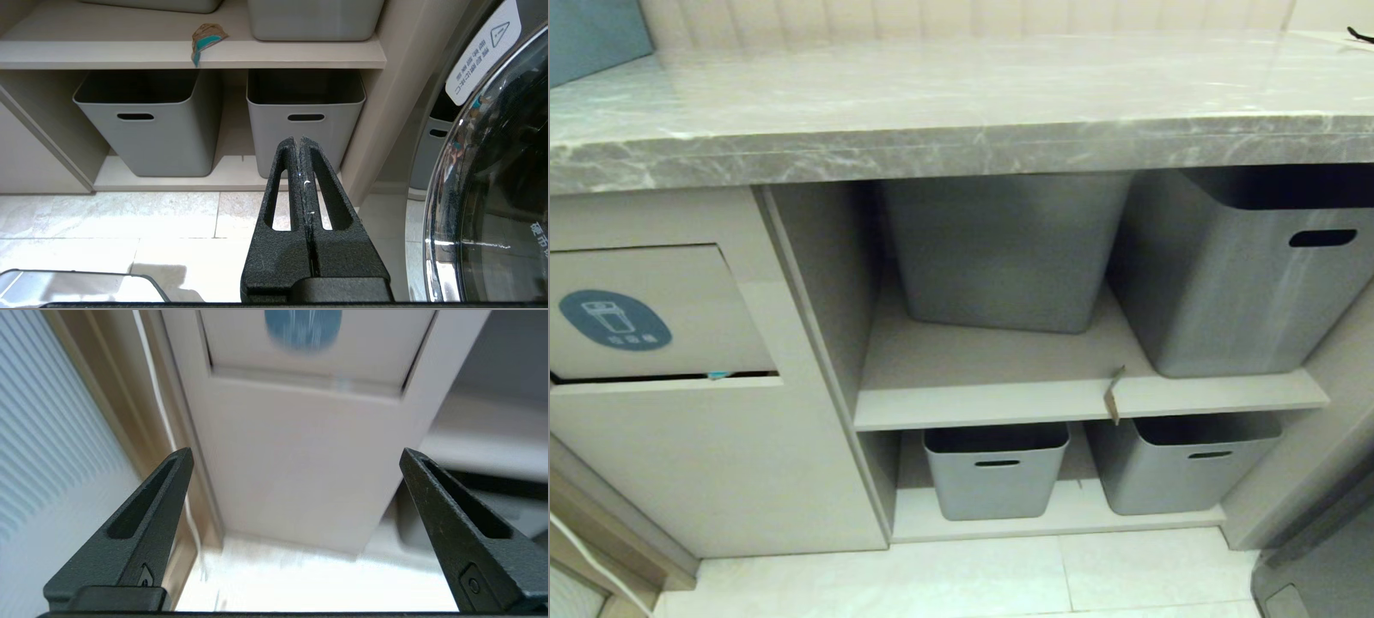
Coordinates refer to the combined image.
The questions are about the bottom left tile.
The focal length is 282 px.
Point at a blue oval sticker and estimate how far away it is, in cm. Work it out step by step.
Pixel: (303, 329)
Edges: (268, 331), (338, 331)
Apparent size = 338 − 268 = 70 px
Actual size ≈ 9.4 cm
Depth = focal length × actual size / apparent size = 282 × 9.4 / 70 = 37.9 cm
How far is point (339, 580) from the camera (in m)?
0.775
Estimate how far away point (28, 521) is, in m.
0.342
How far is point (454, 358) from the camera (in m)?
0.352
